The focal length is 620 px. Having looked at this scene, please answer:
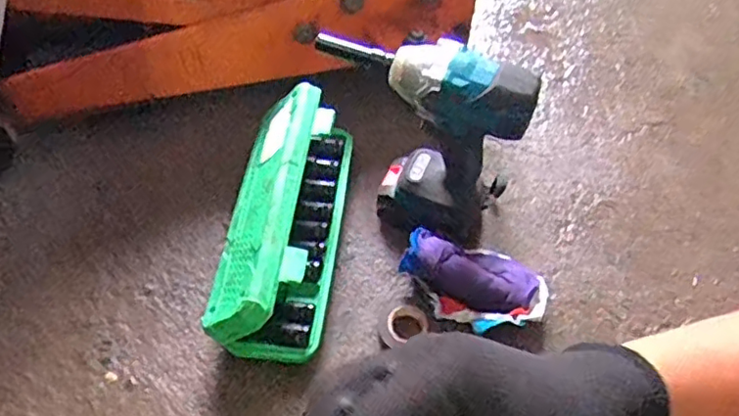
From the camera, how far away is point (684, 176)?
2.421ft

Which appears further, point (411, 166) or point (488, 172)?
point (488, 172)

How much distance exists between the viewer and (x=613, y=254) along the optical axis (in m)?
0.690

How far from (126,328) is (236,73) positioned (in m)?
0.328

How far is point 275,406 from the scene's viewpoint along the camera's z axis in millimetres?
593

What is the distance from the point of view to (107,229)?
0.709 metres

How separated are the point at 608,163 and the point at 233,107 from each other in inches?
18.83

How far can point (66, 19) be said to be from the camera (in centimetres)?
71.0

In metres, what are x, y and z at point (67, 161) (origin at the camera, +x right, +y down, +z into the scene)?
(-0.357, -0.056, 0.750)

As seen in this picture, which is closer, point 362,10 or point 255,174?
point 255,174

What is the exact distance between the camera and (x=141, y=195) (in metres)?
0.741

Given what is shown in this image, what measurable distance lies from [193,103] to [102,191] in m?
0.157

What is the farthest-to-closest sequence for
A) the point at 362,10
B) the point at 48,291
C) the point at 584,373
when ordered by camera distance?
the point at 362,10 > the point at 48,291 > the point at 584,373

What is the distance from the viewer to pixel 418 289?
0.650 m

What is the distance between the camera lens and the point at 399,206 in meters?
0.680

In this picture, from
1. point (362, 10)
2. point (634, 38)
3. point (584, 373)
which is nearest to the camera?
point (584, 373)

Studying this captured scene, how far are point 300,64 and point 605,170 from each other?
399 millimetres

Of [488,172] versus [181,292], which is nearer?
[181,292]

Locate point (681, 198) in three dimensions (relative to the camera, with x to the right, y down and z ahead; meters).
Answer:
(0.377, -0.012, 0.733)

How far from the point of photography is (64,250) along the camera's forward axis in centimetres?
69.2

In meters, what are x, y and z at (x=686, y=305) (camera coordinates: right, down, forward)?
(0.342, 0.106, 0.658)

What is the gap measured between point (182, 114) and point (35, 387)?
35.6 cm

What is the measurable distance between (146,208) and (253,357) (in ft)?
0.773
